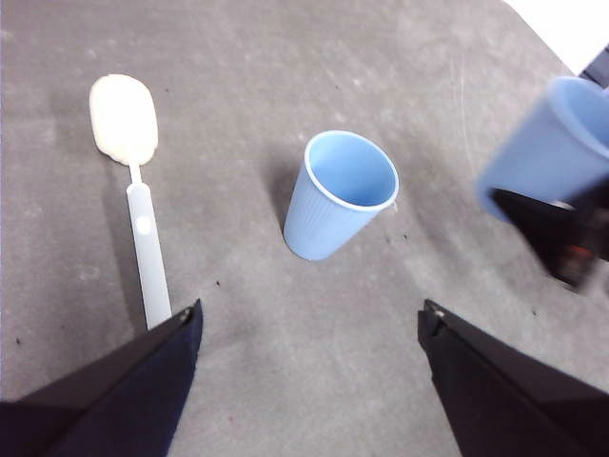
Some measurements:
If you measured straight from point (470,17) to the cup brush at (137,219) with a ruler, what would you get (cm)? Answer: 82.2 centimeters
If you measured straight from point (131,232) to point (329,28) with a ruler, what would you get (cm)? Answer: 47.6 centimeters
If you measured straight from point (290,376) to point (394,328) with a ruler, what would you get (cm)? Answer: 11.5 centimeters
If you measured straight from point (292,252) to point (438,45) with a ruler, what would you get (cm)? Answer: 55.0 centimeters
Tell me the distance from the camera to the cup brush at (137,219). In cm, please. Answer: 36.0 centimeters
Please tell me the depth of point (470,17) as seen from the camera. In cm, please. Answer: 88.6 centimeters
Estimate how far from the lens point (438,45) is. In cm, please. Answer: 76.9 centimeters
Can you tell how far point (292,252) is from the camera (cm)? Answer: 42.0 centimeters
